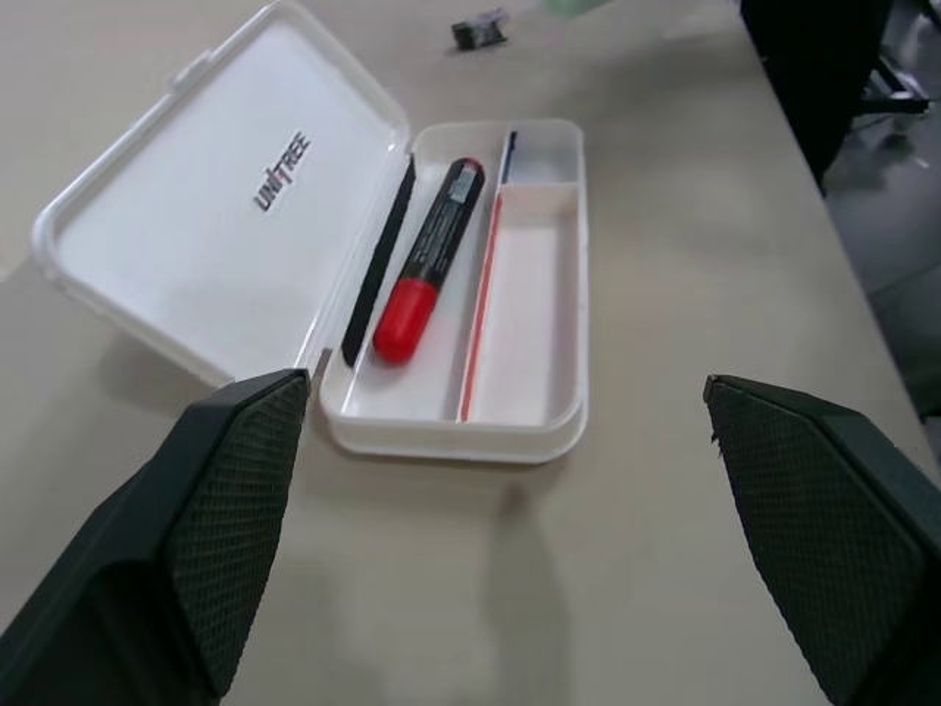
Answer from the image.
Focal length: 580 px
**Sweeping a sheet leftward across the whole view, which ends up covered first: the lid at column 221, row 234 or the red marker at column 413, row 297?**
The red marker

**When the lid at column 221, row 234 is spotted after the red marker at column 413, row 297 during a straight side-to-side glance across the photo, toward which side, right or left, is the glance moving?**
Left

